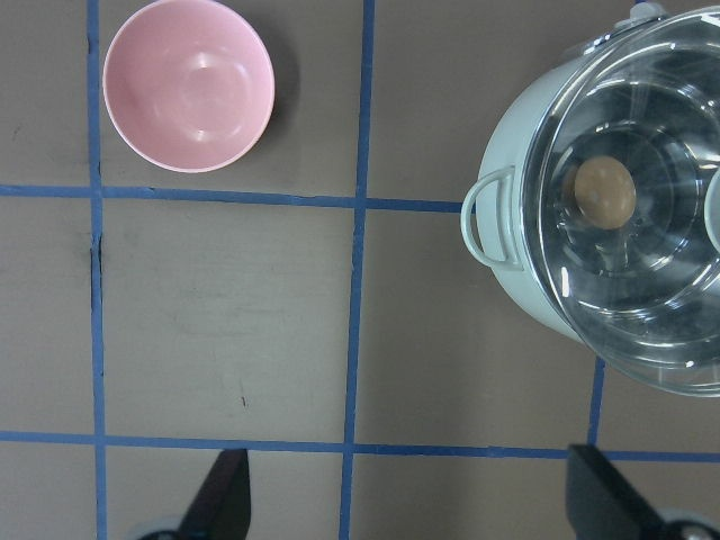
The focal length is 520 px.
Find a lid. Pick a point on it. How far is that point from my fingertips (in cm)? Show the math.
Where the fingertips would meet: pixel (403, 458), depth ≈ 16.0 cm
Lid: pixel (623, 162), depth ≈ 43.8 cm
Ahead = object depth - fingertip depth = 43.8 - 16.0 = 27.8 cm
Right of the fingertips ≈ 20.6 cm
Down from the fingertips ≈ -14.8 cm
Total distance = √(ahead² + right² + down²) = √(27.8² + 20.6² + (-14.8)²) = 37.6 cm
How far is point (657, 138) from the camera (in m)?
0.434
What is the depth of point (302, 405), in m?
0.501
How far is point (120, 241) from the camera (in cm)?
47.7
